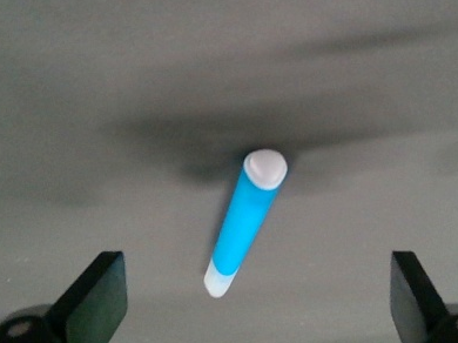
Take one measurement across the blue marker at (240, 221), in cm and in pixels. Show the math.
Physical size ≈ 1.4 cm
Endpoints: (226, 214), (258, 230)
Apparent size = √((258 - 226)² + (230 - 214)²) = 36 px
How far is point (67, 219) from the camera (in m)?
0.187
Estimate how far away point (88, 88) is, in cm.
12.5
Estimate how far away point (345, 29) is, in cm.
11.6
